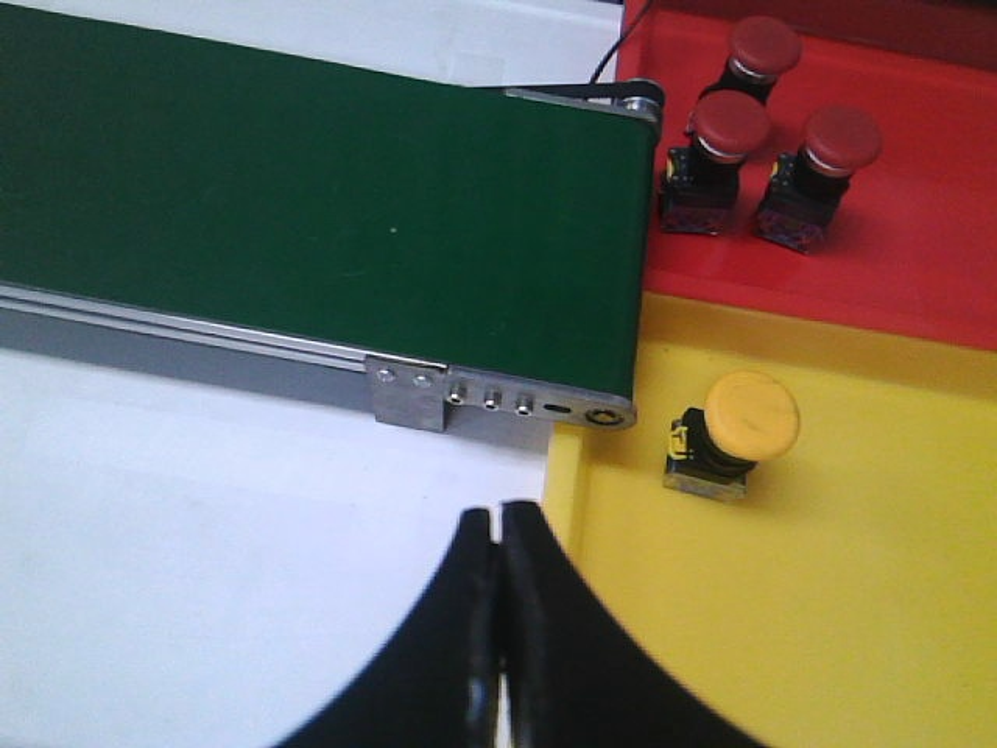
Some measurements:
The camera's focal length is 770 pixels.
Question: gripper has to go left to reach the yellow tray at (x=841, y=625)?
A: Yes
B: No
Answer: B

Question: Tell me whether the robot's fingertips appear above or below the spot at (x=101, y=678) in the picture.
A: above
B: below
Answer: A

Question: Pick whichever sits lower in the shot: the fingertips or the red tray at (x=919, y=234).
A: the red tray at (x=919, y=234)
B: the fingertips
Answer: B

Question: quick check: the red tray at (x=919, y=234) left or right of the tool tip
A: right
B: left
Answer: A

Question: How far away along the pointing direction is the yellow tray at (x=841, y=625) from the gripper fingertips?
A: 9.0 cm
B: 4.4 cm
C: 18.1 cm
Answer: C

